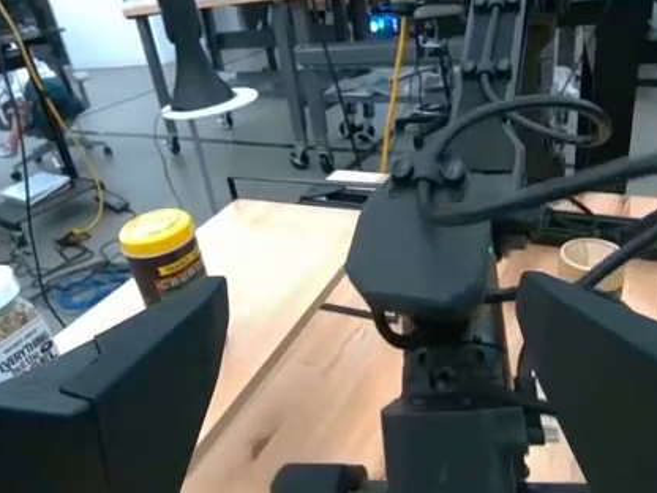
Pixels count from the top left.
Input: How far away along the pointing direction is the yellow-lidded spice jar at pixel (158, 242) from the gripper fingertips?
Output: 21cm
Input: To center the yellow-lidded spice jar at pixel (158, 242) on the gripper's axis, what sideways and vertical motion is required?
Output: Left by 12cm, then down by 8cm
